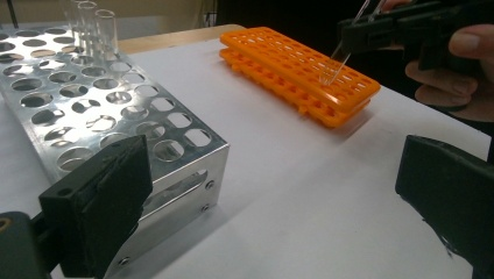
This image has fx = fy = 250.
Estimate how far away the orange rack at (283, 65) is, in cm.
38.2
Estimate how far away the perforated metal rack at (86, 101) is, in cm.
18.3
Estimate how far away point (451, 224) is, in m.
0.072
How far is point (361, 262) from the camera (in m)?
0.208
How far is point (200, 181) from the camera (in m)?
0.182
